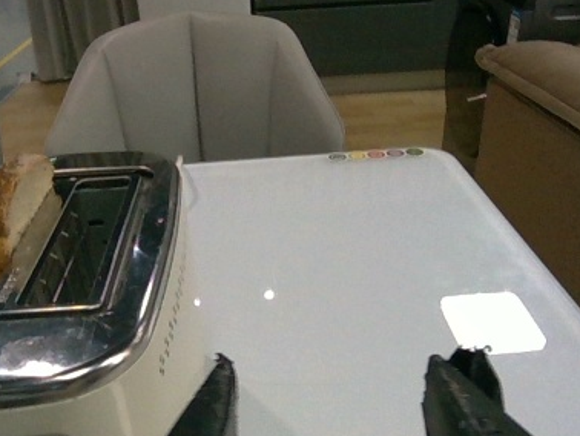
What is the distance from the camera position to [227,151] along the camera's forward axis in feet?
3.54

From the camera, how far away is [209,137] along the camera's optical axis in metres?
1.08

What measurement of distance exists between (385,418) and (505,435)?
16.47 inches

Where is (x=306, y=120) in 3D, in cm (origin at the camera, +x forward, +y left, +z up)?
(100.9, -2.5, 15.9)

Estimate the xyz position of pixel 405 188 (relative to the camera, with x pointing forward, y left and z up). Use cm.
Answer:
(80.6, -15.0, 3.9)

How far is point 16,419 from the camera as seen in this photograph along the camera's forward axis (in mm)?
248

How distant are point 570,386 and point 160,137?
774 millimetres

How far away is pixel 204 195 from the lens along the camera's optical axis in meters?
0.81

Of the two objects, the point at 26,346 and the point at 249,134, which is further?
the point at 249,134

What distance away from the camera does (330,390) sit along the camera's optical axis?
499 mm

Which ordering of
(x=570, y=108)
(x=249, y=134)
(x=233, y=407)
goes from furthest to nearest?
(x=570, y=108) → (x=249, y=134) → (x=233, y=407)

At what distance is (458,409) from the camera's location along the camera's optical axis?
0.275 feet

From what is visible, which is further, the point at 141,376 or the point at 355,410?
the point at 355,410

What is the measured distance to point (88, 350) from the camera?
10.31 inches

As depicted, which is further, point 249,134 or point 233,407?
point 249,134

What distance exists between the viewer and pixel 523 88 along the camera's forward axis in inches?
62.63

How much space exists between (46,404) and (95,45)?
2.933 feet

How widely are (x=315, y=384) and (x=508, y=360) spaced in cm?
16.6

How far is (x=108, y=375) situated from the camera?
0.850ft

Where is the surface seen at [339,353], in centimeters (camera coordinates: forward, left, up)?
(53.7, -4.3, -11.9)

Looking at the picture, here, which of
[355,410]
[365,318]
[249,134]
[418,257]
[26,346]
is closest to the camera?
[26,346]

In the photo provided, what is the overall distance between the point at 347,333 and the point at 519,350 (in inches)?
5.83

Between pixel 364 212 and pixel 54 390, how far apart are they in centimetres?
54.5
